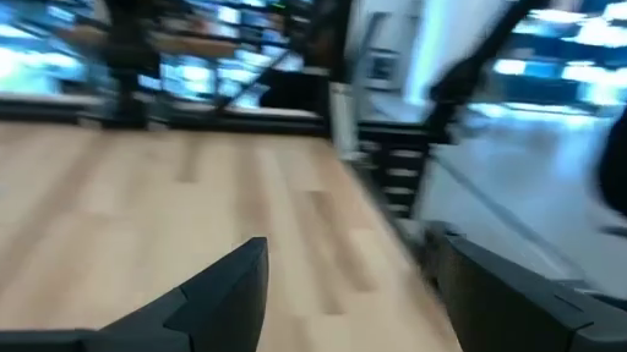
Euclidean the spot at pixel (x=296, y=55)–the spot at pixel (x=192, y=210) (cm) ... 38
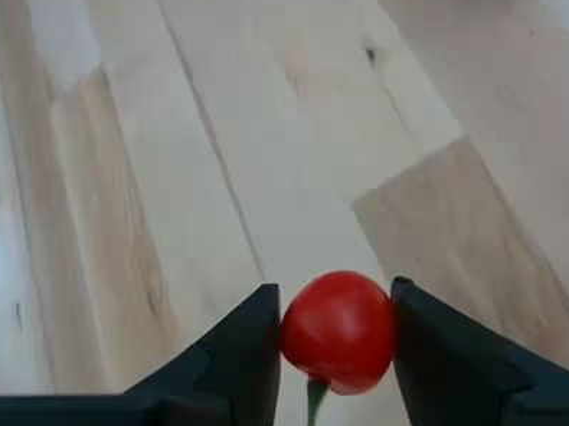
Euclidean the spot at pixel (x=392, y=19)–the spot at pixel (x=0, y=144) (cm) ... 24
